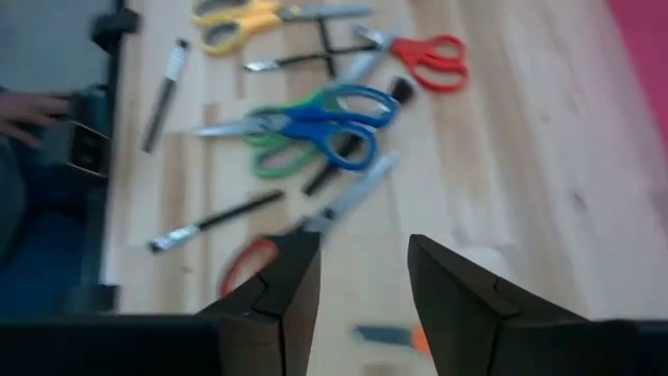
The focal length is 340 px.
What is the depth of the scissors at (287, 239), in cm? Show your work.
Actual size ≈ 16.9 cm
Edges: (219, 284), (383, 178)
Size in pixels = √((383 − 219)² + (284 − 178)²) = 195 px
Distance = focal length × actual size / size in pixels = 340 × 16.9 / 195 = 29.5 cm
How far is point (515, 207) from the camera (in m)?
0.277
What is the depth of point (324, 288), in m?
0.280
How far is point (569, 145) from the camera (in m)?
0.285
